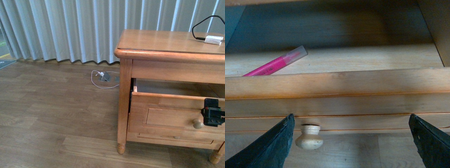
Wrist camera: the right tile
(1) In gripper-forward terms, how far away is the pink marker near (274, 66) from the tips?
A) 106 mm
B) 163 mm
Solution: A)
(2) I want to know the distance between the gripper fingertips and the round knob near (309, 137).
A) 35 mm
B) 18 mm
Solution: A)
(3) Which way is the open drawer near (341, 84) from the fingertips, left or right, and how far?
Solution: 6 mm to the left
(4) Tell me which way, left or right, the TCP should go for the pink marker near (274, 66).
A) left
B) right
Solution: A)
